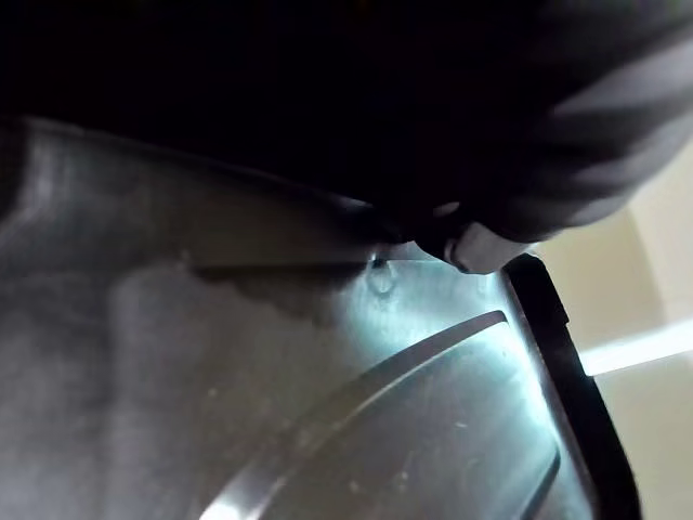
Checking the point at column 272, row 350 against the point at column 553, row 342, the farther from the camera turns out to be the point at column 553, row 342.
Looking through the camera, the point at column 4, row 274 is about 4.5 centimeters away.
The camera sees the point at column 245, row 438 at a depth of 6.4 centimeters.
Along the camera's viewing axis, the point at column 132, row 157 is 6.1 centimeters out.
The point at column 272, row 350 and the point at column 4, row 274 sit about 4.3 centimeters from each other.
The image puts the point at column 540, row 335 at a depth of 19.5 centimeters.
